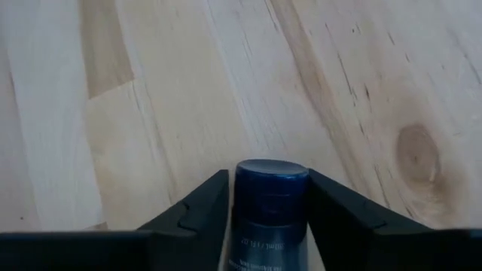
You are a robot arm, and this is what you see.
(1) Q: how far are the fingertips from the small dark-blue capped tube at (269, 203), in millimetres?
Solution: 23
